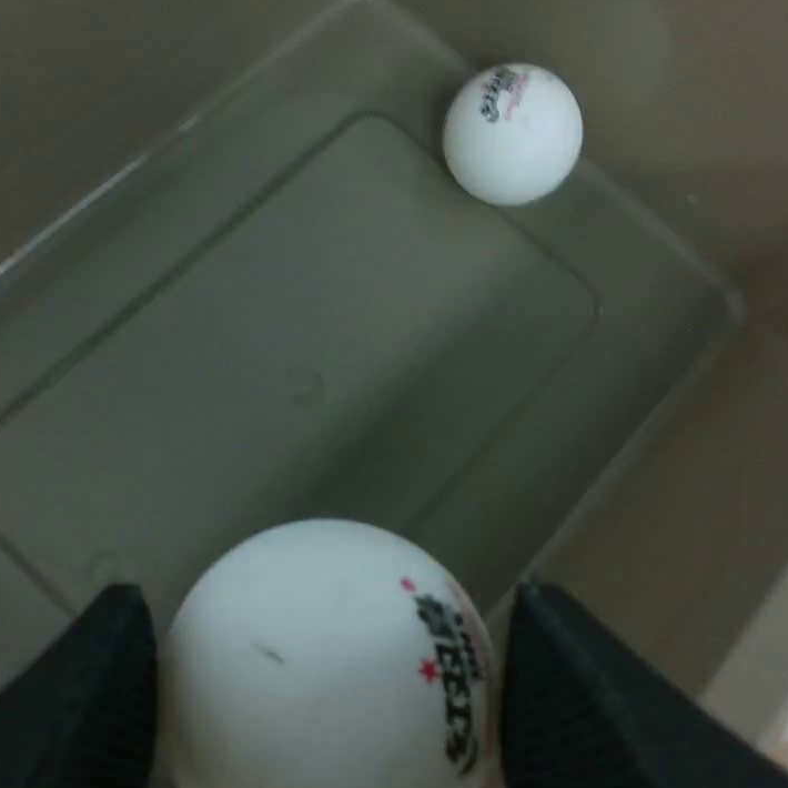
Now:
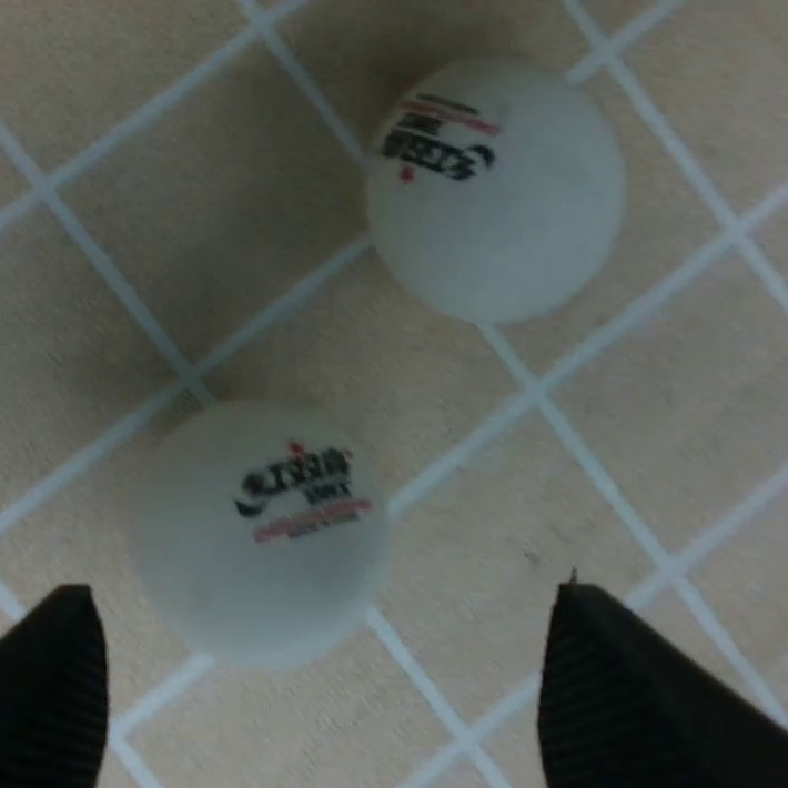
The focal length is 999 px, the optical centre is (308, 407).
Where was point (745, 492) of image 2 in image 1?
out of view
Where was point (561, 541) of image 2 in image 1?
out of view
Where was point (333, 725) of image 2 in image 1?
out of view
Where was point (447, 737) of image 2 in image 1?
out of view
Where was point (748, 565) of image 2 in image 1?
out of view
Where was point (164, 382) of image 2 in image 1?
out of view
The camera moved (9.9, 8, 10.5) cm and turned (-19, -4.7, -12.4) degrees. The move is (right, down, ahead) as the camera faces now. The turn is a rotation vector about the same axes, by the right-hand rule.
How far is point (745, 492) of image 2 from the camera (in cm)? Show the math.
In image 1: out of view, so can't triangulate
Estimated depth ≈ 18.9 cm
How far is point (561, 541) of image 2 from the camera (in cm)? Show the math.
In image 1: out of view, so can't triangulate
Estimated depth ≈ 18.4 cm
